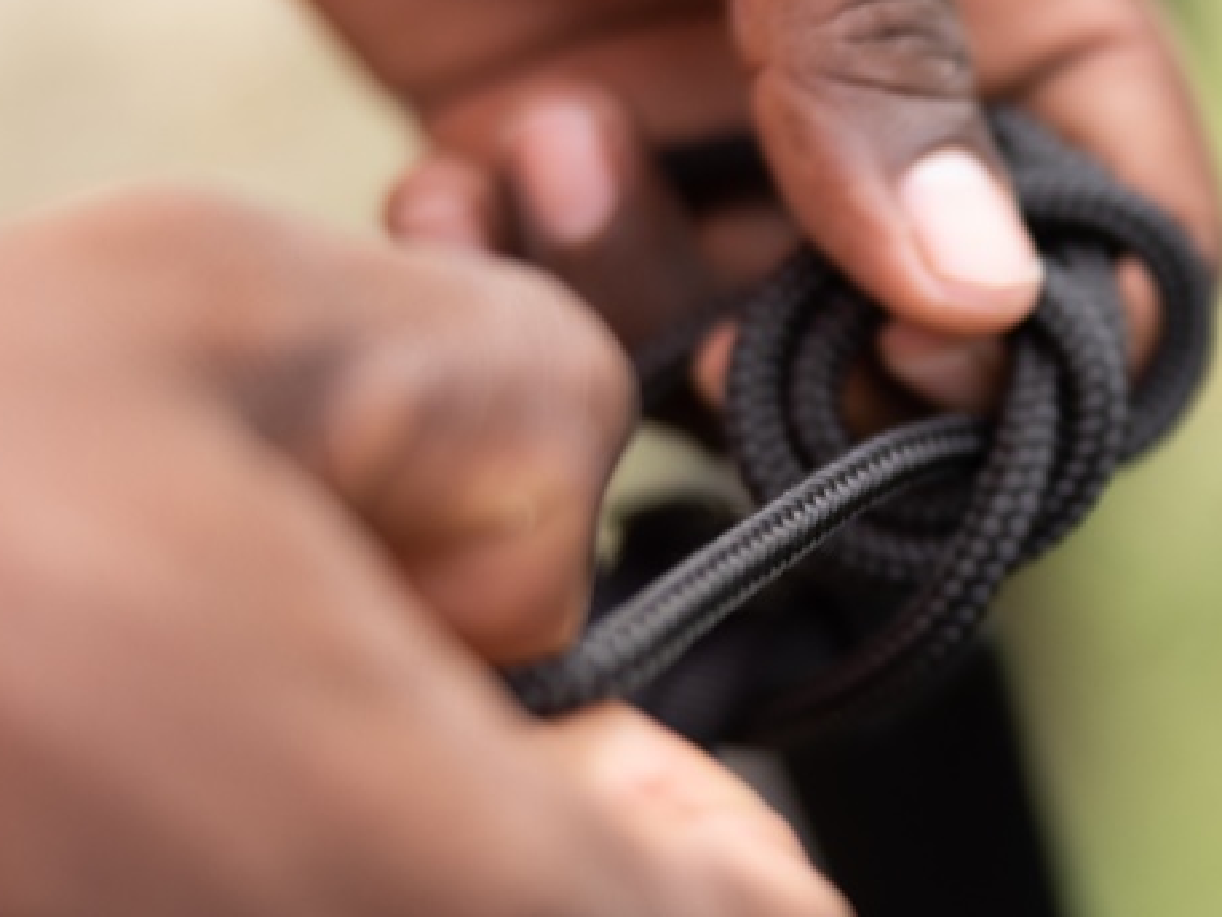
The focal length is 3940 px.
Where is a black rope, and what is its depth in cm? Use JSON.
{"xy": [891, 479], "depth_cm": 37.7}
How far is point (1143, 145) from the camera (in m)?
0.444
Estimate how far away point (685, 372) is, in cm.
42.1
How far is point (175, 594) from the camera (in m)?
0.274
